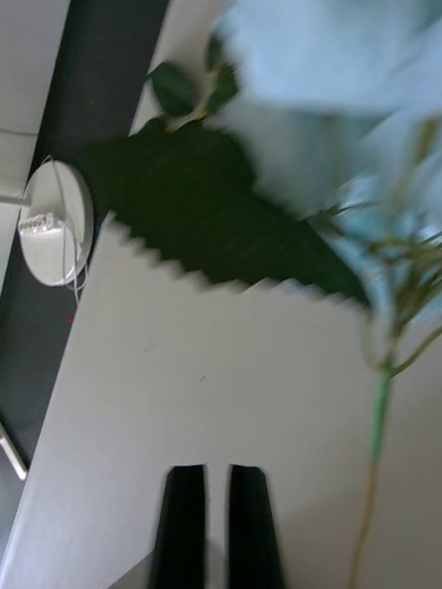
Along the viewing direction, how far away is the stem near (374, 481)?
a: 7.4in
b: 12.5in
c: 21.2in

a

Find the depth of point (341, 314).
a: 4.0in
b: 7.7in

b

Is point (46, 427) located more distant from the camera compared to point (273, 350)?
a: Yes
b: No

a

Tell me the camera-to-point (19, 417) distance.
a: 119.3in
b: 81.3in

b

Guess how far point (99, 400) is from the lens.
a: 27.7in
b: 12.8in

b

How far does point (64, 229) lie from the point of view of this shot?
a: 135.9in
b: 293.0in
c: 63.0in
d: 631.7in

c

